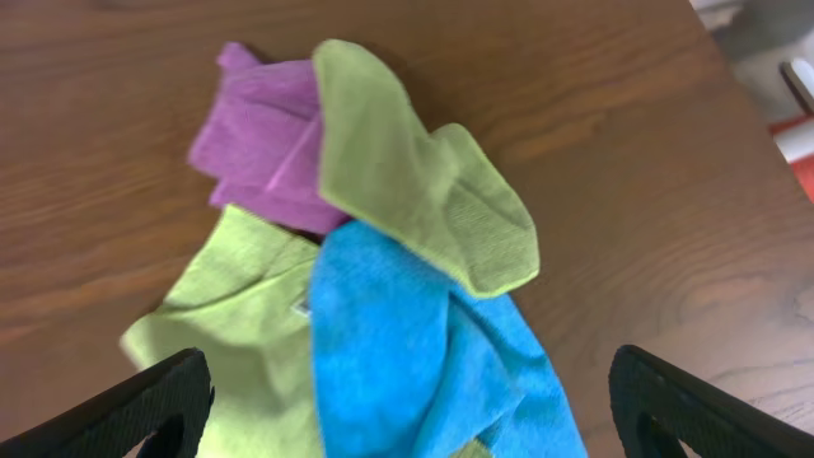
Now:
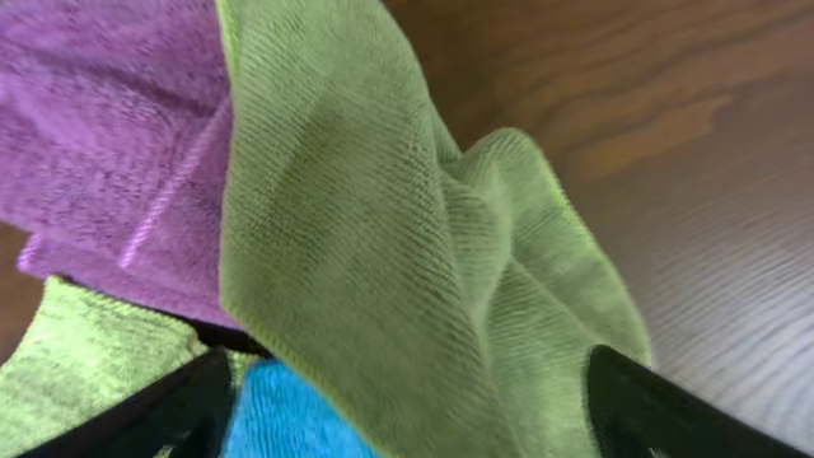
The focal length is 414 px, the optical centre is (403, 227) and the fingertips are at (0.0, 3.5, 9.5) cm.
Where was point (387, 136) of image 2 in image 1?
[388, 119]
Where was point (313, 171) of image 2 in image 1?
[359, 135]
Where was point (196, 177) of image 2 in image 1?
[305, 146]
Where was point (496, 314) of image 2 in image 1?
[447, 207]
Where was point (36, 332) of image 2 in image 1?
[217, 234]
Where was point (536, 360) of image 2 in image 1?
[468, 228]
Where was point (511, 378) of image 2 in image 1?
[458, 235]
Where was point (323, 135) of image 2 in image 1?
[362, 121]
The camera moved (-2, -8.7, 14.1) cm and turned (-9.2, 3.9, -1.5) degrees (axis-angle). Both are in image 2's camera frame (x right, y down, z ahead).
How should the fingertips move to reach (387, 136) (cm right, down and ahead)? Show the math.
In image 1: (388, 119)
Lens distortion: small
Without the rotation = (388, 119) rotated by (9.2, -3.9, 1.5) degrees = (362, 43)
Parallax in y = 43 − 136 = -93 px
Pixels from centre = 43 − 227 = -184 px
Depth = (focal length × move down − pixels from centre × move ahead) / parallax = (414 × (-8.7) − (-184) × 14.1) / (-93) = (-3601.8 − (-2594.4)) / (-93) = -1007.4 / (-93) = 10.8 cm
Right of the camera = (x − centre x) × depth / focal length = (387 − 403) × 10.8 / 414 = -0.4 cm
Down from the camera = (y − centre y) × depth / focal length = (136 − 227) × 10.8 / 414 = -2.4 cm
From the fingertips = (right, down, depth) − fingertips = (-0.4, -2.4, 10.8) − (0.0, 3.5, 9.5) = (-0.4, -5.9, 1.3) cm
Would the fingertips close on that exact spot? no
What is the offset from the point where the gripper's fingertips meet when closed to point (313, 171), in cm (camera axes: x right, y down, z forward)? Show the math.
In image 1: (359, 135)
Lens distortion: small
Without the rotation = (359, 135) rotated by (9.2, -3.9, 1.5) degrees = (331, 59)
Parallax in y = 59 − 171 = -112 px
Pixels from centre = 59 − 227 = -168 px
Depth = (focal length × move down − pixels from centre × move ahead) / parallax = (414 × (-8.7) − (-168) × 14.1) / (-112) = (-3601.8 − (-2368.8)) / (-112) = -1233 / (-112) = 11.0 cm
Right of the camera = (x − centre x) × depth / focal length = (313 − 403) × 11.0 / 414 = -2.4 cm
Down from the camera = (y − centre y) × depth / focal length = (171 − 227) × 11.0 / 414 = -1.5 cm
From the fingertips = (right, down, depth) − fingertips = (-2.4, -1.5, 11.0) − (0.0, 3.5, 9.5) = (-2.4, -5.0, 1.5) cm
Would the fingertips close on that exact spot? no
